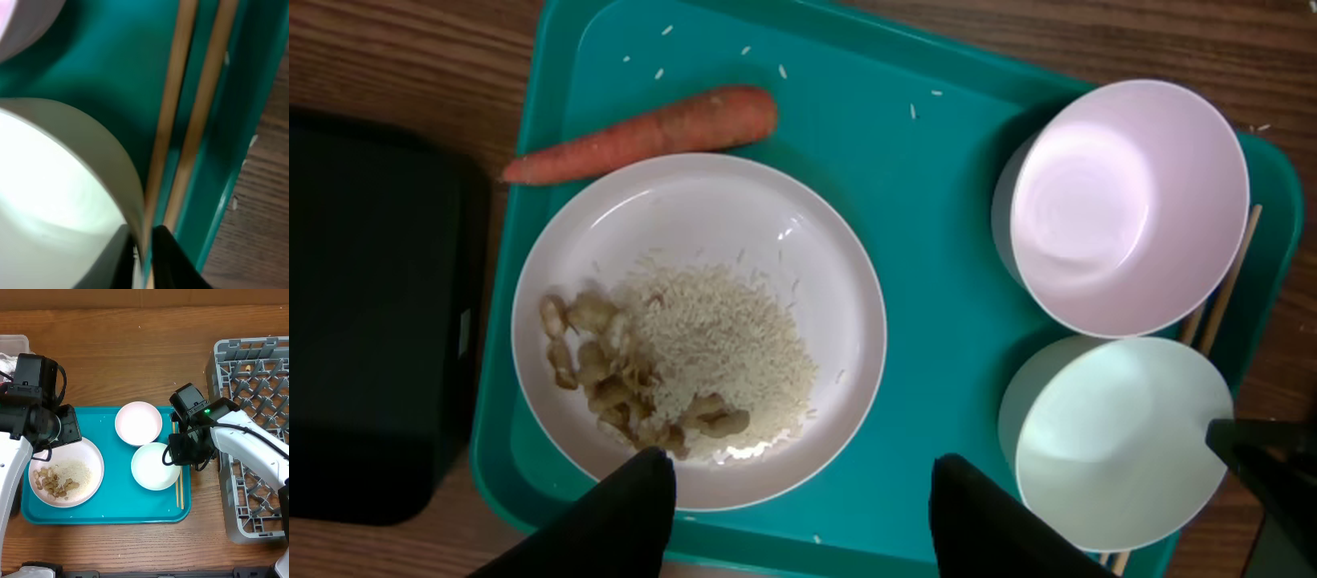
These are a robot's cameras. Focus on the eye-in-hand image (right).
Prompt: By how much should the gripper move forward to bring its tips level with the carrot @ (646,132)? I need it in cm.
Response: 17 cm

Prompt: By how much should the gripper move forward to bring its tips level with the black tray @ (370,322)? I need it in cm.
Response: 16 cm

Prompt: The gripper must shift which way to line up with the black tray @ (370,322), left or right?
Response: Left

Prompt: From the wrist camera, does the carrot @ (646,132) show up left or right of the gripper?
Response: Left

